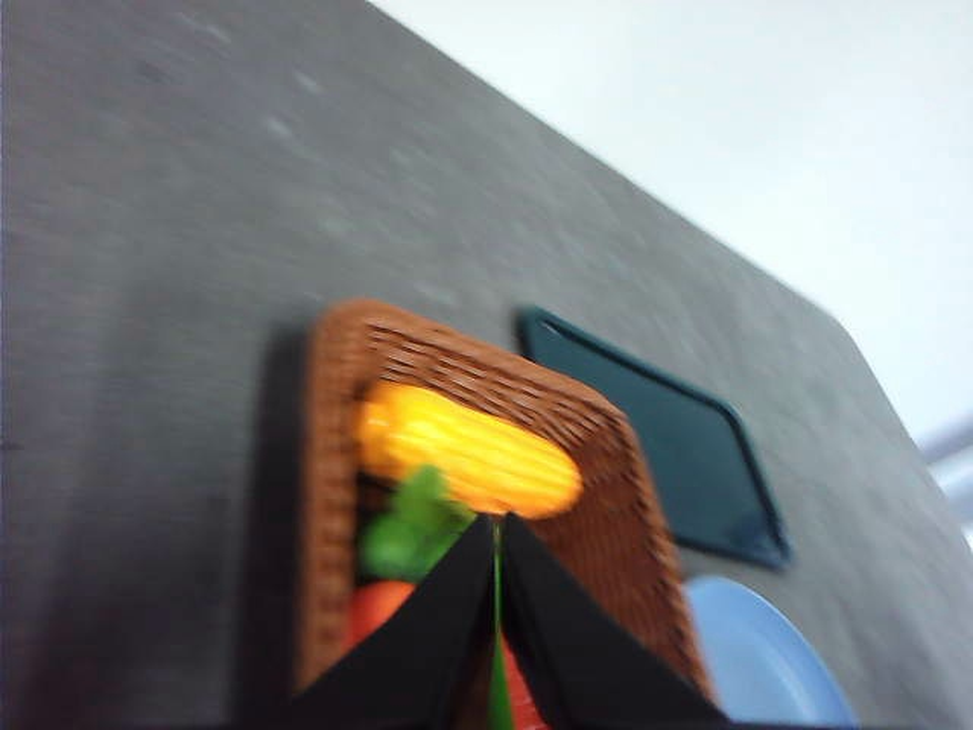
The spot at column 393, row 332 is 6 cm above the work surface.
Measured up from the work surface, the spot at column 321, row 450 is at 6 cm.
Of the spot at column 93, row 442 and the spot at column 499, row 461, the spot at column 499, row 461 is higher.
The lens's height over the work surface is 25 cm.
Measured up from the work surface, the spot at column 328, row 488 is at 7 cm.
